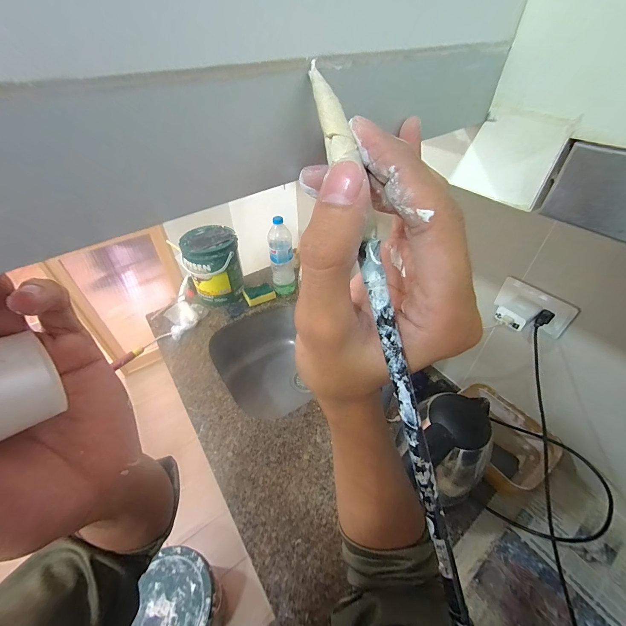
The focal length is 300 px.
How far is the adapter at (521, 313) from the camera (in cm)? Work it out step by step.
Edges: (495, 302), (532, 321)
Actual size ≈ 7.4 cm
Size in the image = √((532 − 495)² + (321 − 302)²) = 42 px
Depth = focal length × actual size ÷ size in the image = 300 × 7.4 ÷ 42 = 52.9 cm
